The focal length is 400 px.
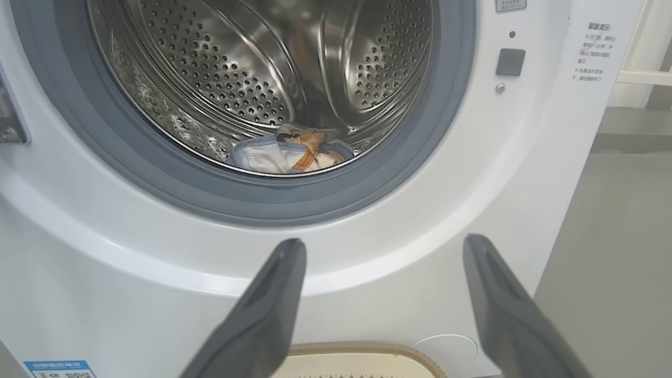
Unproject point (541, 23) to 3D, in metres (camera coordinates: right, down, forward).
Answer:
(0.151, -0.122, 0.271)

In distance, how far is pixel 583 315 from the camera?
581mm

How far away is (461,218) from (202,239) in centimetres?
22.9

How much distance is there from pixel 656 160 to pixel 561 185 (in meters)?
0.939

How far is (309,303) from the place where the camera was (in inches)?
15.56

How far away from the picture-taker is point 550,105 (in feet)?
0.961

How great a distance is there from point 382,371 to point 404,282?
4.35 inches

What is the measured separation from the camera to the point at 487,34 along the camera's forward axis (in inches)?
10.99

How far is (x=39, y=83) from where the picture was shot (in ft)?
0.938

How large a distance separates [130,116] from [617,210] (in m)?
0.916

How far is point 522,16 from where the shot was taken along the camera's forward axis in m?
0.271

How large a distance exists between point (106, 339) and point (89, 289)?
6.6 cm

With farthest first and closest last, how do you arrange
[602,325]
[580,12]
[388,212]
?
[602,325] → [388,212] → [580,12]

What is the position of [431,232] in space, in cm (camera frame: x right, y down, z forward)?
(9.0, 4.2, 36.8)

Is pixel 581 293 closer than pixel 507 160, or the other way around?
pixel 507 160

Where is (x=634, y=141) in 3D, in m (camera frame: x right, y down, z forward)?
(0.853, -0.134, 1.026)

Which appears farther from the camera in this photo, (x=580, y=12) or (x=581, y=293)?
(x=581, y=293)

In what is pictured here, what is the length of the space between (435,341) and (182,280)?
0.268 metres

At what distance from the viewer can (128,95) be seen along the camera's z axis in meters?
0.370

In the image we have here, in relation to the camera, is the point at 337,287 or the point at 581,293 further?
the point at 581,293

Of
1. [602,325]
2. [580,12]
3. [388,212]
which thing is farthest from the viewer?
[602,325]

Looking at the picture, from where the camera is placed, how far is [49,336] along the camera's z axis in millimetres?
399

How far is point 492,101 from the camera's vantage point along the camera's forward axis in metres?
0.307
